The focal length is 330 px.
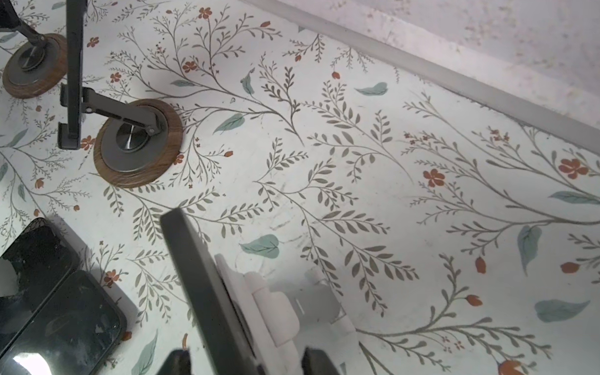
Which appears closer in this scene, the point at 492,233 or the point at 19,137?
the point at 492,233

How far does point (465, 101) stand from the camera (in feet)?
0.993

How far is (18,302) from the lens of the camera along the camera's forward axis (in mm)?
248

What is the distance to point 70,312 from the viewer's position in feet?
0.793

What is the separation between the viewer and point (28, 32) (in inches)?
13.48

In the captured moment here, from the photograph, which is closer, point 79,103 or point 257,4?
point 79,103

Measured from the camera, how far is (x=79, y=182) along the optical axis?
299 mm

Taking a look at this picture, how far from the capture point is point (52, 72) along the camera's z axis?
1.139 feet

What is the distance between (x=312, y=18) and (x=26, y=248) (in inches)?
14.25

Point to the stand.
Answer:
(269, 308)

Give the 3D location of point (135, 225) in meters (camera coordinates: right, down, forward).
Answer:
(-0.149, 0.031, 0.279)

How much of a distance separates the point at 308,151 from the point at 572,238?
0.189 metres

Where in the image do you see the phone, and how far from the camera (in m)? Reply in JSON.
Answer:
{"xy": [223, 338], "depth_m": 0.081}

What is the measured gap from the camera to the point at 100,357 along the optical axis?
0.228m

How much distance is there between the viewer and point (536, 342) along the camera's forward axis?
23.4 centimetres

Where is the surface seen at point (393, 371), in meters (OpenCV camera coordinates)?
(0.058, 0.111, 0.230)

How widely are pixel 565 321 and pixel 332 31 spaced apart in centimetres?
29.1

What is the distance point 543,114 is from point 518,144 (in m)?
0.048

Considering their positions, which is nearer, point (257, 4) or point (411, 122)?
point (411, 122)
